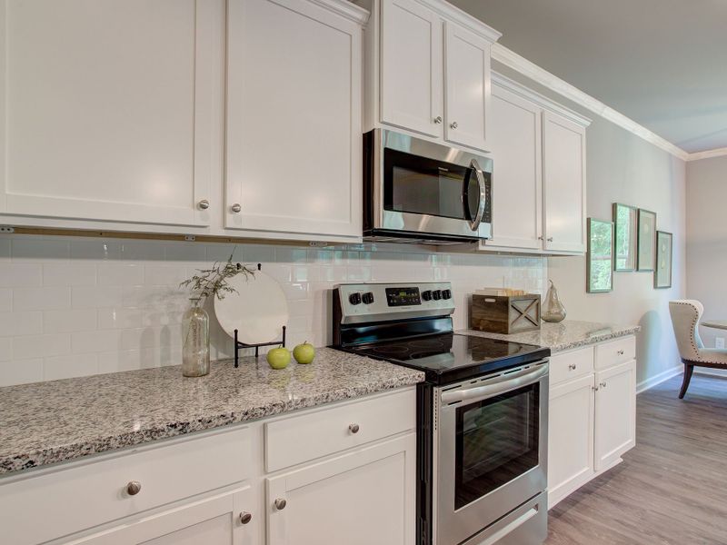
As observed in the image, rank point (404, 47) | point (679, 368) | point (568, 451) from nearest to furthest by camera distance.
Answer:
point (404, 47) < point (568, 451) < point (679, 368)

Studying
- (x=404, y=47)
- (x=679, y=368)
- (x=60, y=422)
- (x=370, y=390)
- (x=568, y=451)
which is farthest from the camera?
(x=679, y=368)

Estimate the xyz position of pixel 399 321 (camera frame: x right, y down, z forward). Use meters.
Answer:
(0.18, 0.24, 2.11)

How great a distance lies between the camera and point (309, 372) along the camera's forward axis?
1.46m

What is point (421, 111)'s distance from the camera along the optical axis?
1.85 metres

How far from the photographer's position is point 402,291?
2125 mm

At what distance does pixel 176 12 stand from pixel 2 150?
637mm

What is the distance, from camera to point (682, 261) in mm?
5324

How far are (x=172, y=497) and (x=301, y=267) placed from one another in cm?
106

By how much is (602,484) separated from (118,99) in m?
3.07

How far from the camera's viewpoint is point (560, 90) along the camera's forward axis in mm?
3398

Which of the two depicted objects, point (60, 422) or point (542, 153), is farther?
point (542, 153)

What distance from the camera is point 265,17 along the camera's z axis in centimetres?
146

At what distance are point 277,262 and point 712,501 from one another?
2.70 metres

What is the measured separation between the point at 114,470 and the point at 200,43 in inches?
48.0

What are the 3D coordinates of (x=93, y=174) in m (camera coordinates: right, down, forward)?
(-0.74, -0.27, 1.15)

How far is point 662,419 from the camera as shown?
11.8 feet

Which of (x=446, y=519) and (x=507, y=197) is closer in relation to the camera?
(x=446, y=519)

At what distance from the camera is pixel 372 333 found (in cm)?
200

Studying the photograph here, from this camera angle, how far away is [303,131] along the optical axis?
1553 millimetres

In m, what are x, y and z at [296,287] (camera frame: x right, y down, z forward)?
(-0.30, 0.07, 1.86)

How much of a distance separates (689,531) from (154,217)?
109 inches

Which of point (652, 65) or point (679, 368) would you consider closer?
point (652, 65)
